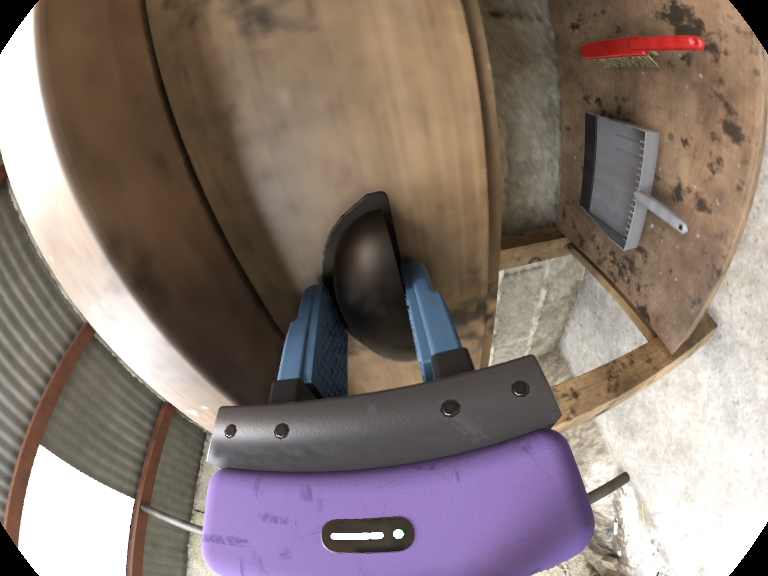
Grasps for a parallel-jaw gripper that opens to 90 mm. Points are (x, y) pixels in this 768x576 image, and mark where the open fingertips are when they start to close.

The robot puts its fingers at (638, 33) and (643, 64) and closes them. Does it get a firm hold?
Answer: Yes

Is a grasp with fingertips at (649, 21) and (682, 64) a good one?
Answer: No

